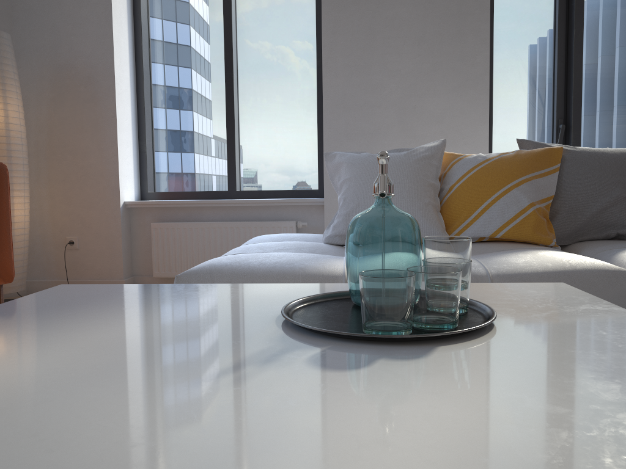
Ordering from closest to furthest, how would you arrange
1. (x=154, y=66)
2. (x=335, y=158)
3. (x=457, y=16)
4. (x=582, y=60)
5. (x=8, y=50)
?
(x=335, y=158) < (x=8, y=50) < (x=457, y=16) < (x=582, y=60) < (x=154, y=66)

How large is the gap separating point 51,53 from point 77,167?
73 cm

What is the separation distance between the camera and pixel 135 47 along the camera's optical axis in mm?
3710

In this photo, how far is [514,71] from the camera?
3678 millimetres

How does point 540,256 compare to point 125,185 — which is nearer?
point 540,256

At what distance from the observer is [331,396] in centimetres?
52

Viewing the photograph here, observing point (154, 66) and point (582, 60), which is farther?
point (154, 66)

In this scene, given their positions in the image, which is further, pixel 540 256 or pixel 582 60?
pixel 582 60

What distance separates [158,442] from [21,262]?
3.07m

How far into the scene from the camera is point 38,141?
346cm

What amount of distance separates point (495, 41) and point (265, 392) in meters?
3.69

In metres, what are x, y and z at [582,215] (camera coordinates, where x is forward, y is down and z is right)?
(2.11, -0.07, 1.05)

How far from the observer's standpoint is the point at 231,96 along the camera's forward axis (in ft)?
12.1

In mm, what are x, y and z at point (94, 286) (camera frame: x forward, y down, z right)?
(1171, 113, -472)

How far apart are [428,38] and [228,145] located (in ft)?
4.83

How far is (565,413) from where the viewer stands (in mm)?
476

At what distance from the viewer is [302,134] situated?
381 cm

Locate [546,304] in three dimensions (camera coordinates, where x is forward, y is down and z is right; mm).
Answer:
(924, 119, 398)

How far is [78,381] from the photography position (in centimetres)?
58

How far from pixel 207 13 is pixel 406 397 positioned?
3.77 m

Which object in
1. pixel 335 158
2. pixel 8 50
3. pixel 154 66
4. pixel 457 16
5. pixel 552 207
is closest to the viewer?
pixel 552 207

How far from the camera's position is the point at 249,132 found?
151 inches

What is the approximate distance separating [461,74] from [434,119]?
310mm
